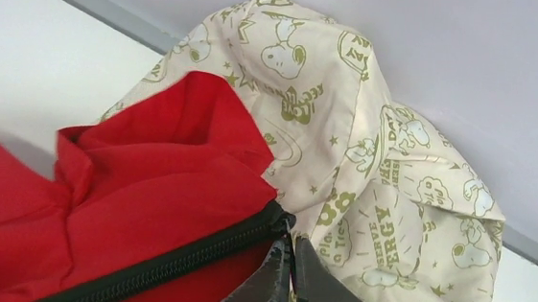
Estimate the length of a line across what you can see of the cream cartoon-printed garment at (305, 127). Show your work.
Actual size ≈ 35.7 cm
Endpoints: (182, 40), (497, 264)
Size in pixels = sqrt((497 - 182)^2 + (264 - 40)^2) = 387 px
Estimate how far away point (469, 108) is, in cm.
31.1
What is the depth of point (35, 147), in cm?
34.3
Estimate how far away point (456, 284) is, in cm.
32.8
